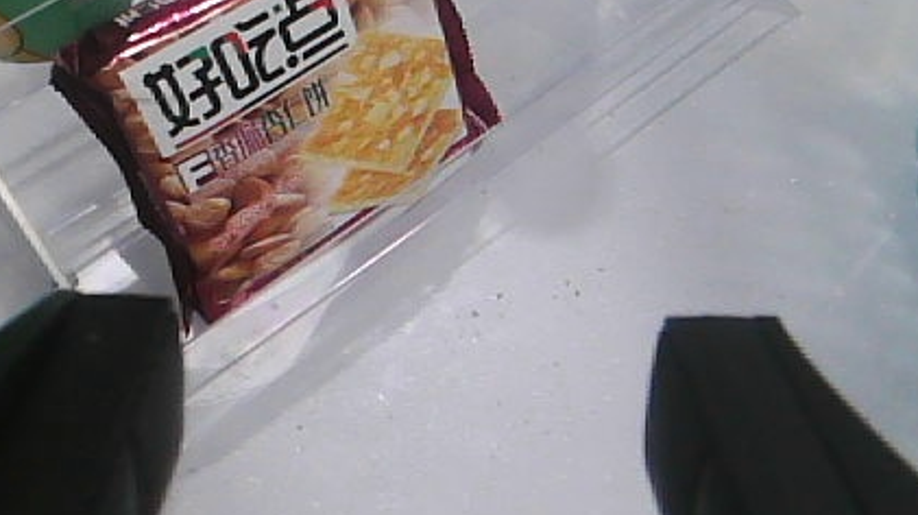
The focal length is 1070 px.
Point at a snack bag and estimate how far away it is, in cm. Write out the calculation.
Pixel: (284, 97)
Opposite edges: (130, 188), (450, 2)
Size in the image = sqrt((450 - 130)**2 + (188 - 2)**2) = 370 px
Real size ~ 13.3 cm
Distance from the camera = focal length * real size / size in the image = 1070 * 13.3 / 370 = 38.5 cm
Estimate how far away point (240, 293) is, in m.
0.389
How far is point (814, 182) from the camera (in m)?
0.441
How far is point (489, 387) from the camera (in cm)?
39.1
